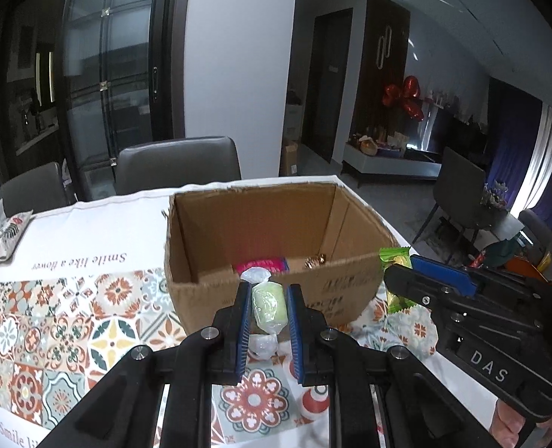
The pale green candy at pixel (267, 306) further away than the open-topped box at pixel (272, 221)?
no
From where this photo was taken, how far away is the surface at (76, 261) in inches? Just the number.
13.1
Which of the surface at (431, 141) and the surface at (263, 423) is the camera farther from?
surface at (431, 141)
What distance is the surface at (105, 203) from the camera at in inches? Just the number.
19.7
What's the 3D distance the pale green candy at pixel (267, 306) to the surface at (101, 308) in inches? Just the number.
12.6
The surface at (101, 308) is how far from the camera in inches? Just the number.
10.6
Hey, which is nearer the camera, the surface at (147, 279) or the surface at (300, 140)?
surface at (147, 279)
